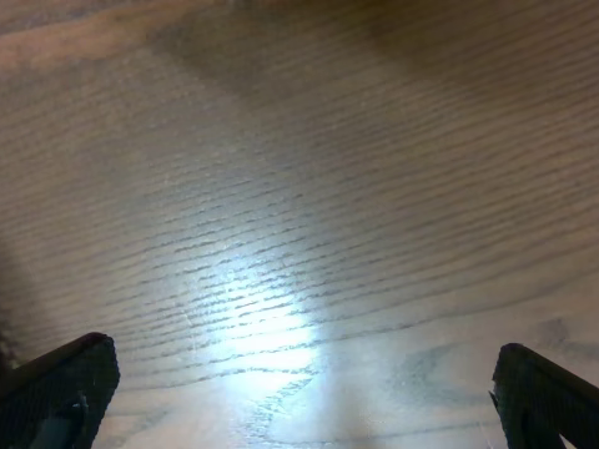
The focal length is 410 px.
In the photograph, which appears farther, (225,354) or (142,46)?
(225,354)

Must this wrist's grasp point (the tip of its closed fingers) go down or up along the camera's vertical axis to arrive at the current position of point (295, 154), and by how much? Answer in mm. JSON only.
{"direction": "up", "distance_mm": 66}

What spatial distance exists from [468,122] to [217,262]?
0.437 ft

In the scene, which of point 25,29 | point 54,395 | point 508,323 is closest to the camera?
point 54,395

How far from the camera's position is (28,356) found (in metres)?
0.22

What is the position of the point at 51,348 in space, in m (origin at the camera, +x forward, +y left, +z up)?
(0.219, 0.134, -0.067)

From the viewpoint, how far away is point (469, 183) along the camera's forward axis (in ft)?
0.61

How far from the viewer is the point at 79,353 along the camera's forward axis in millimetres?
86

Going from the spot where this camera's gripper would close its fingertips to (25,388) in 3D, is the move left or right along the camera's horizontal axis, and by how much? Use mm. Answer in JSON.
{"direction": "left", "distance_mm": 48}

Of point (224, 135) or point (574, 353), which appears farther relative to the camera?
point (574, 353)

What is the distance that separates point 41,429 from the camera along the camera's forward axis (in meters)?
0.07

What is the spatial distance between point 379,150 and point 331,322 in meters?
0.09

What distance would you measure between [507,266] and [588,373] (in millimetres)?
82

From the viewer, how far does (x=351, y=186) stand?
18.7 centimetres

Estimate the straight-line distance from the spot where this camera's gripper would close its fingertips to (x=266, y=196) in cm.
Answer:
10.7

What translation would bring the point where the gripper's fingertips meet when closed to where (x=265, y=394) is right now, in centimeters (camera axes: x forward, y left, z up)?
(12.9, 1.9, -6.0)

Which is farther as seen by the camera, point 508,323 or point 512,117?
point 508,323

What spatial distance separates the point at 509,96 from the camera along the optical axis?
0.17 m

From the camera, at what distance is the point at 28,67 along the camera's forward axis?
0.17 meters

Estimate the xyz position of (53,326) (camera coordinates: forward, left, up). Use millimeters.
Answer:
(215, 131, -54)

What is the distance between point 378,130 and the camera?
0.586 ft

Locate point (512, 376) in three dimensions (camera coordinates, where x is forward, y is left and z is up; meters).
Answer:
(0.088, -0.047, -0.033)

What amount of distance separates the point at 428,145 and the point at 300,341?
11.7 centimetres

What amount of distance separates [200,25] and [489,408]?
0.24 metres

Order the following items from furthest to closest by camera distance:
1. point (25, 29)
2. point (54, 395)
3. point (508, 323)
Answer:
point (508, 323) > point (25, 29) > point (54, 395)

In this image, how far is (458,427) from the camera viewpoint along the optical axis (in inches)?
8.95

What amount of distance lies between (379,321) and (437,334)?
31 millimetres
